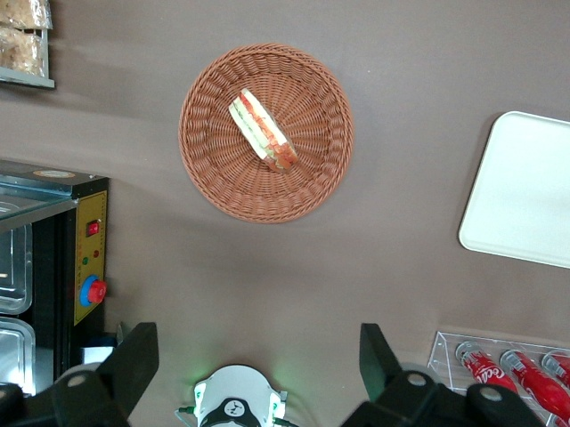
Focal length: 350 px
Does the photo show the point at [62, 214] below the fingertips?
no
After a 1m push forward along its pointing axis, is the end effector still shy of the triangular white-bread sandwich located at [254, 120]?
no
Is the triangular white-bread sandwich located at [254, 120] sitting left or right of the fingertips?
left
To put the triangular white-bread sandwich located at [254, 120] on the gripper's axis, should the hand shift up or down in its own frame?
up
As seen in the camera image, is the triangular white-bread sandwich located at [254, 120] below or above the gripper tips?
above
